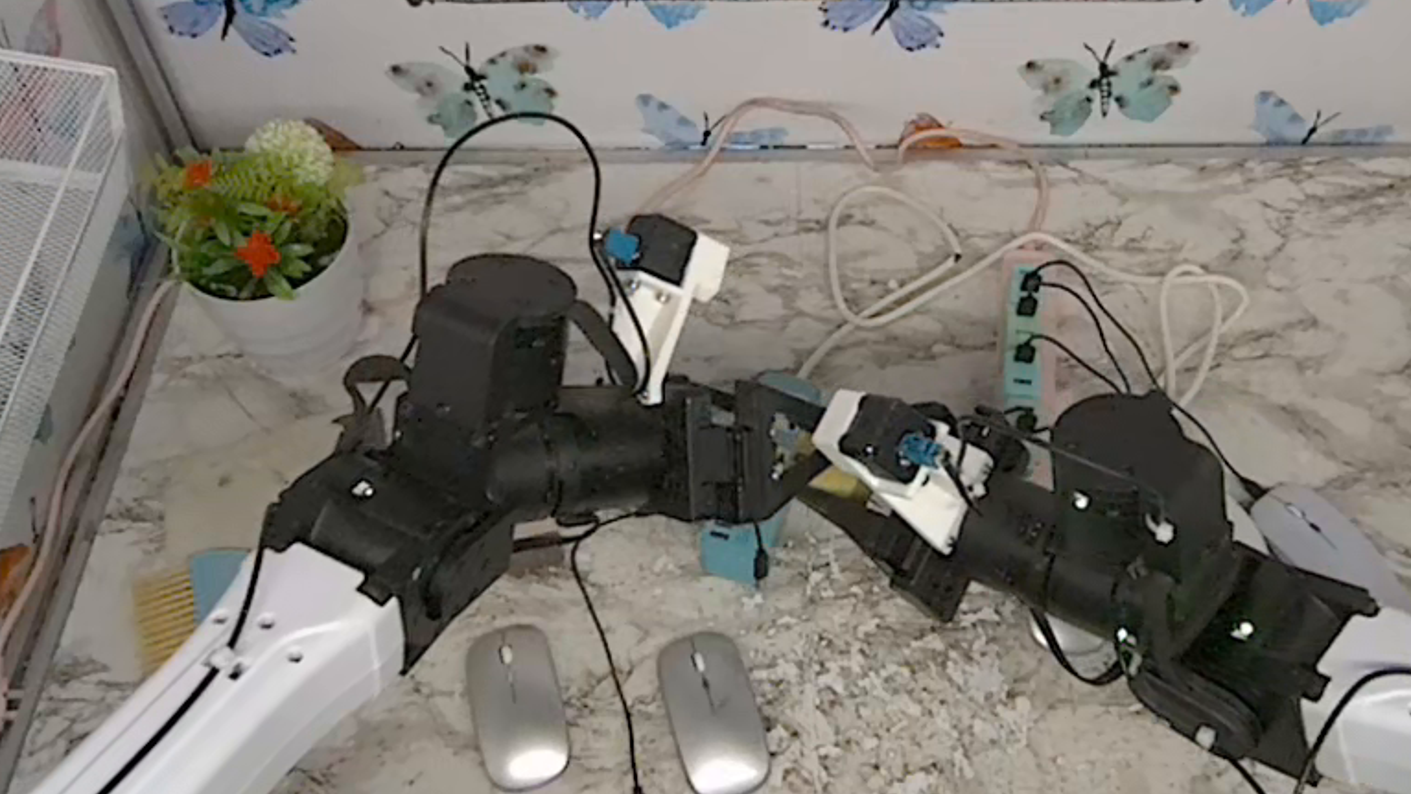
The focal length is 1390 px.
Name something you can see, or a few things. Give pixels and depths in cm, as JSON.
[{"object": "silver mouse", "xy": [514, 677], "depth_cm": 90.9}, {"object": "pink power strip", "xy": [1021, 282], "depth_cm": 104.2}, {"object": "grey mouse near blue strip", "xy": [717, 723], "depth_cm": 88.9}, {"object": "potted plant white pot", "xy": [234, 328], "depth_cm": 102.5}, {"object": "white power cord", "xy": [835, 201], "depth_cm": 120.2}]
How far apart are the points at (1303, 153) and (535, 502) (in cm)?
88.3
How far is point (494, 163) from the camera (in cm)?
124.6
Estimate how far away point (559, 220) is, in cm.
119.4
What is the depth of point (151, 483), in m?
1.025
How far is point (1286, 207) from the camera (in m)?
1.204
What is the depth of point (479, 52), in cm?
120.6
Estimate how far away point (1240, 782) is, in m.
0.885
